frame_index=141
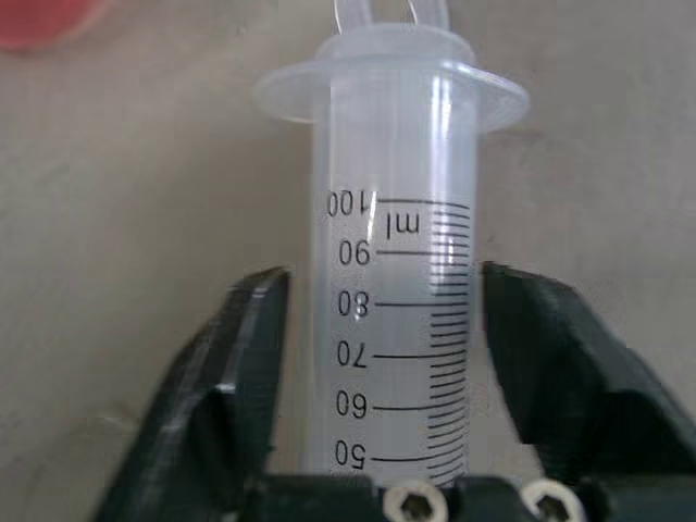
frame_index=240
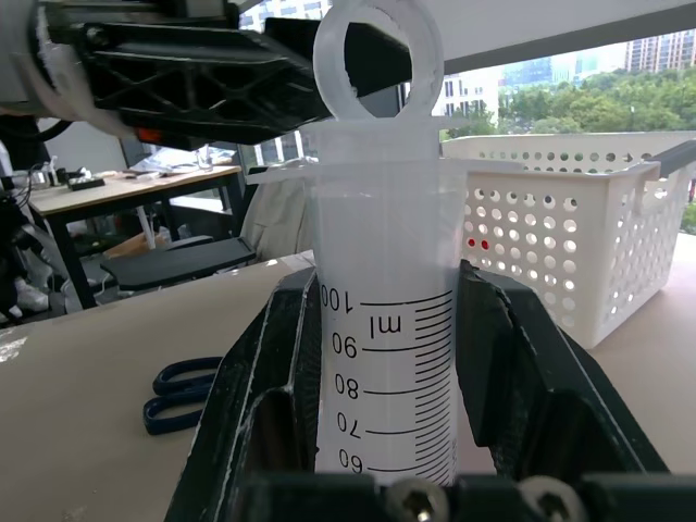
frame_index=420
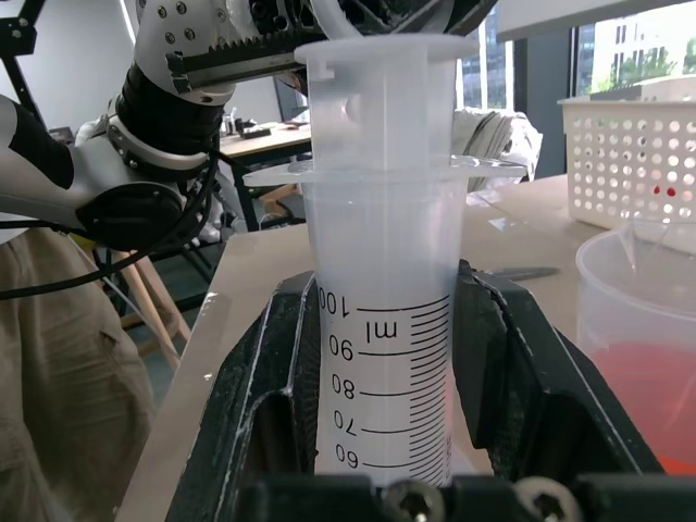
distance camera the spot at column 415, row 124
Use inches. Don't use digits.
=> Three inches.
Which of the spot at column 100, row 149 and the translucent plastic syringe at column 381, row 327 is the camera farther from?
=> The spot at column 100, row 149.
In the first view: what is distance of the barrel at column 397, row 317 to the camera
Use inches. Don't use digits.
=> Four inches.
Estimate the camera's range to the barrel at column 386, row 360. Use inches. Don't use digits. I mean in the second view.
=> Four inches.
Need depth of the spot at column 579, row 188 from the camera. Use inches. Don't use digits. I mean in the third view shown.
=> Eighteen inches.
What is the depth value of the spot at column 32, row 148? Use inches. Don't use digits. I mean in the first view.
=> Five inches.
